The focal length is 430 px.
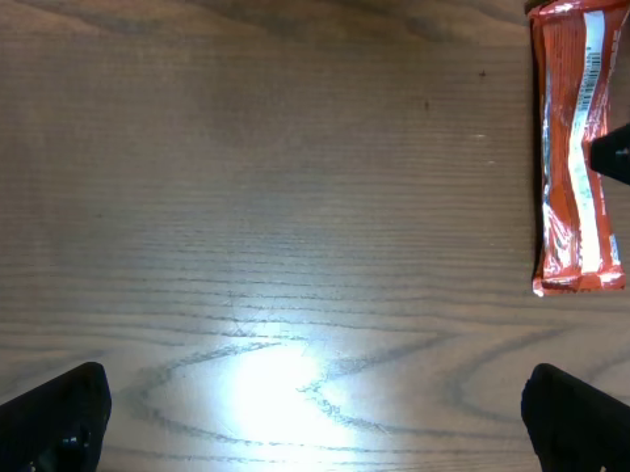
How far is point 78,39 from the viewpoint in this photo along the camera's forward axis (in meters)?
0.224

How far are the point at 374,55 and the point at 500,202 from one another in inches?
4.69

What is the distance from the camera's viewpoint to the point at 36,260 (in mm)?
243

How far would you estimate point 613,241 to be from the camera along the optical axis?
27.7 cm

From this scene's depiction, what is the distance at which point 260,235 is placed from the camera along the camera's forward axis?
10.05 inches

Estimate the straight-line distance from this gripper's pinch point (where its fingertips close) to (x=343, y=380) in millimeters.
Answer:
196

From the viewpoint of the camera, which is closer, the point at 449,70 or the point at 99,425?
the point at 99,425

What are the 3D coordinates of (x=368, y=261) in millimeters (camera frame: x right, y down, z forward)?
(33, 16, 266)

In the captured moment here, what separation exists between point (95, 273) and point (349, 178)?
0.160m

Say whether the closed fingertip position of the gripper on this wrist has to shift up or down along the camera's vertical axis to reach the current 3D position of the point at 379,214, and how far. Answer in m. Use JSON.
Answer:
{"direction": "up", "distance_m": 0.047}

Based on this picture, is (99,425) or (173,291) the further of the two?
(173,291)

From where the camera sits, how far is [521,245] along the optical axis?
0.275 metres

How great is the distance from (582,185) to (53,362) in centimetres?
34.6

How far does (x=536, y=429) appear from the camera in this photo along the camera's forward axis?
8.9 cm

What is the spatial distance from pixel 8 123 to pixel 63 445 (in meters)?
0.212

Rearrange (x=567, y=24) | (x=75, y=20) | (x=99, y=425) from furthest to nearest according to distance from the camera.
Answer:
(x=567, y=24)
(x=75, y=20)
(x=99, y=425)

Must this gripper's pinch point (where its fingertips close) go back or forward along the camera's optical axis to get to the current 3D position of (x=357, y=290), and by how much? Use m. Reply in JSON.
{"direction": "forward", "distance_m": 0.174}

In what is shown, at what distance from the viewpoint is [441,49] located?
0.805 feet

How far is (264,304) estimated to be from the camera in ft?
0.867

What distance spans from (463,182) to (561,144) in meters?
0.065

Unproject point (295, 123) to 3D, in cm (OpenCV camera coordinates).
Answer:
(-1.1, -6.4, 24.5)

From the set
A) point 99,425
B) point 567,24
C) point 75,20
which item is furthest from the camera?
point 567,24

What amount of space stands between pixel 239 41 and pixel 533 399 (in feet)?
0.719

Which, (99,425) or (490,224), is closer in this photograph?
(99,425)

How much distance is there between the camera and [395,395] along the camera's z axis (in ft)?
0.942

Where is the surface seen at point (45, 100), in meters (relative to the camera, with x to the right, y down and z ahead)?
(-0.145, -0.073, 0.228)

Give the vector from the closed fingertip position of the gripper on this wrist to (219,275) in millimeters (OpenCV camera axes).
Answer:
(-56, -10, 162)
